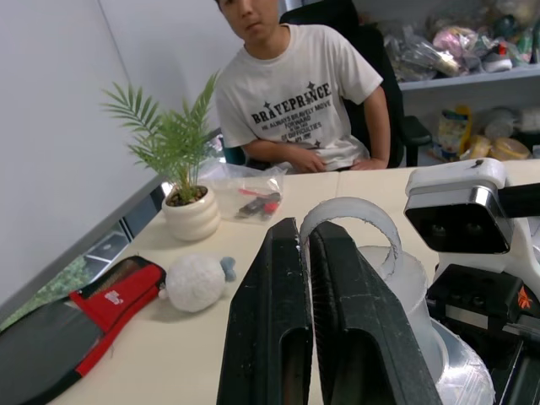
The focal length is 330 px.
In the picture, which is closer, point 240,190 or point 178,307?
point 178,307

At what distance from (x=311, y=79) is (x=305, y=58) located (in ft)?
0.207

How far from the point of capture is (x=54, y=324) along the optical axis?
0.459m

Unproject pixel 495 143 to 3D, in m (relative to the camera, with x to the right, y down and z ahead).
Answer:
(1.053, -0.284, 1.534)

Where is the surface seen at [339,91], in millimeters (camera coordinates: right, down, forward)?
(220, -355, 1043)

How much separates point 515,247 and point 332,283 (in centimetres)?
14.3

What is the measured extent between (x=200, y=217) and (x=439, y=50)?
1275 mm

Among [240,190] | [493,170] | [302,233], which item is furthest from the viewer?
[240,190]

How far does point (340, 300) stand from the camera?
6.4 cm

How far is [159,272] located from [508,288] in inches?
17.94

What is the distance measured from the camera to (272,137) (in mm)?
1114

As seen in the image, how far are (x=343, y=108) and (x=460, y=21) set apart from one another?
2.408 feet

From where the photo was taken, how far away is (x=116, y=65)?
0.833 metres

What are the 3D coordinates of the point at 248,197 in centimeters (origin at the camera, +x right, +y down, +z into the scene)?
(-4.2, -1.3, 66.9)

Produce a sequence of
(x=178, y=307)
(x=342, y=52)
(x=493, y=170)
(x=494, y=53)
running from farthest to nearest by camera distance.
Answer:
1. (x=494, y=53)
2. (x=342, y=52)
3. (x=178, y=307)
4. (x=493, y=170)

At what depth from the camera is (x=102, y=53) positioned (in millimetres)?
796

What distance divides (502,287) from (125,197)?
0.863 m

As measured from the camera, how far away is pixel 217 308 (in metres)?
0.449

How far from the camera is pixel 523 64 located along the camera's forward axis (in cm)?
129.4

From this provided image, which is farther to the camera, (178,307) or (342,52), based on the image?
(342,52)

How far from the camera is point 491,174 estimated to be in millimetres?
146

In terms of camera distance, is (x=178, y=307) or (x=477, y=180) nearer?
(x=477, y=180)

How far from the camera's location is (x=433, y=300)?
0.168m
